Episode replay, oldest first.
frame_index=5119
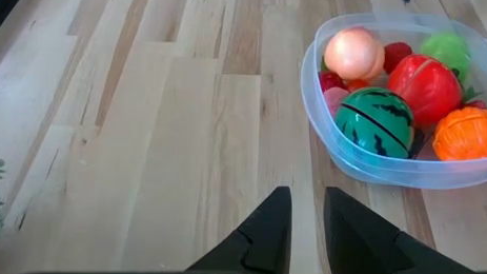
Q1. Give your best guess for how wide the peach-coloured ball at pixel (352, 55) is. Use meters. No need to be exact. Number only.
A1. 0.05

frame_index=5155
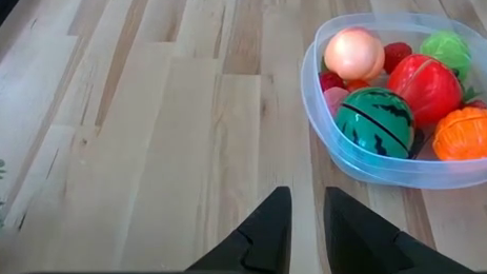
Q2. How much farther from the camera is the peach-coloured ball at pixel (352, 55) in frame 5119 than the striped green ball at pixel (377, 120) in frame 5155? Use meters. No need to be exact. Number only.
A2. 0.05

